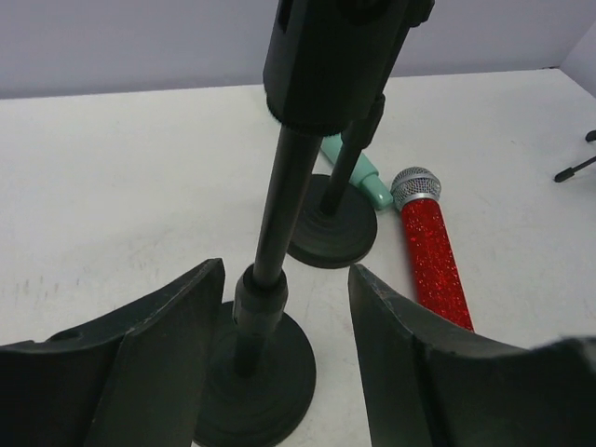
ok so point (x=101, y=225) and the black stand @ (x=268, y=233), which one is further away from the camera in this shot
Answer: Point (x=101, y=225).
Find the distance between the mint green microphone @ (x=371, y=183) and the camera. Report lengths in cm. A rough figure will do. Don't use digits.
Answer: Thirty-nine centimetres.
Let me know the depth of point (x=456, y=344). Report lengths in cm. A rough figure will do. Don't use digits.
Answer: Seven centimetres.
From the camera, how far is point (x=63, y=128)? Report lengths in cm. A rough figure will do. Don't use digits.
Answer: Thirty-nine centimetres.
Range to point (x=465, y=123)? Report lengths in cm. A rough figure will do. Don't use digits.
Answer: Fifty-three centimetres.
